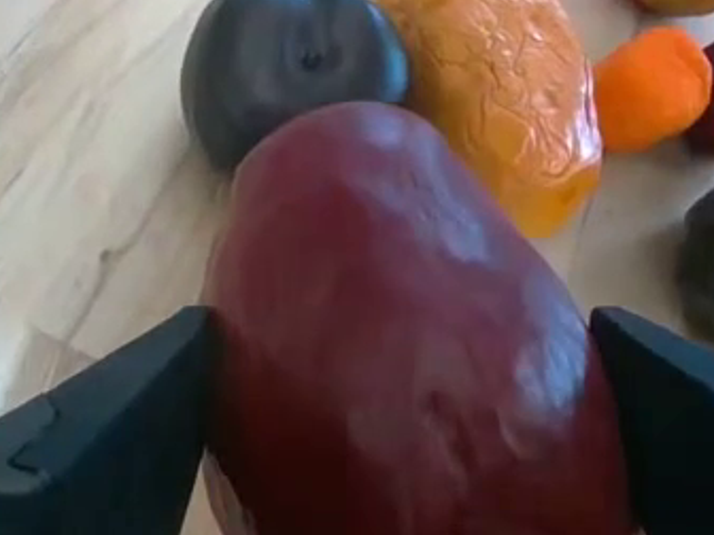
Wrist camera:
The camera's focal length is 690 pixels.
Find a dark red fruit. Give the pixel, then the depth in inches. If it isn't there, say "missing".
column 411, row 351, 3.2 inches
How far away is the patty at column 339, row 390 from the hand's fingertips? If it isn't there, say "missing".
missing
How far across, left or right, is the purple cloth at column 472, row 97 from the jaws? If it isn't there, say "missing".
missing
